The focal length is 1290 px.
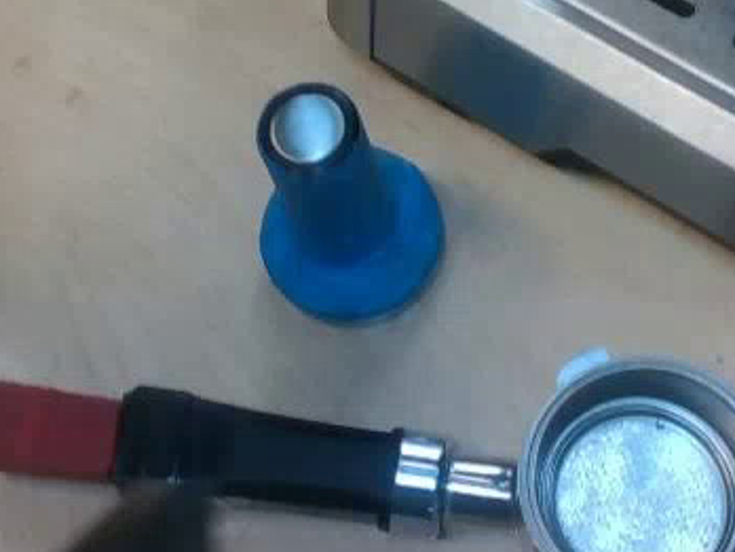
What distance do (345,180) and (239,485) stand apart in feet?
0.264

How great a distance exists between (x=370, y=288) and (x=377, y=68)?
77 mm

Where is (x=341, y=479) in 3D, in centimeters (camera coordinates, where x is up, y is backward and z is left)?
(-5.0, -31.7, 0.6)

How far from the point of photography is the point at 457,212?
364 mm

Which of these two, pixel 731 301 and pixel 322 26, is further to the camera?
pixel 322 26

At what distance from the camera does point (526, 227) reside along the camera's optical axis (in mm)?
359

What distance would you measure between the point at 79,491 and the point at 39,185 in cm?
9.4

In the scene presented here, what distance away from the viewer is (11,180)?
391mm

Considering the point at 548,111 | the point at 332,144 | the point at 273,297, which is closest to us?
the point at 332,144

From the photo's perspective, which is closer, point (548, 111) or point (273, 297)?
point (548, 111)

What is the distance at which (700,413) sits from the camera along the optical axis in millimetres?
307

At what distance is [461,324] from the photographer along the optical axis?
1.155 ft

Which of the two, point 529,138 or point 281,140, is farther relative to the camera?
point 529,138

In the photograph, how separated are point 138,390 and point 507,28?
13.1 centimetres

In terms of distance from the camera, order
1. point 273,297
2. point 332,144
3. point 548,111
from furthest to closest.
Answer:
point 273,297 > point 548,111 > point 332,144

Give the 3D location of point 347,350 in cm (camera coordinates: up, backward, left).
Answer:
(-2.0, -35.5, 0.5)

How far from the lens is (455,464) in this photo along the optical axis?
0.322 meters

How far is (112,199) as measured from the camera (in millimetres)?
383

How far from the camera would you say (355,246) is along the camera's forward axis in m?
0.336

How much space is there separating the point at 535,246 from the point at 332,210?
0.225 feet

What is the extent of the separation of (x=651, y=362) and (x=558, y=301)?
0.052 m

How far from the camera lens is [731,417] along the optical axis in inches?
11.76

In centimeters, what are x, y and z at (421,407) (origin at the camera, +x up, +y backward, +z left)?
(-3.5, -34.6, -1.4)
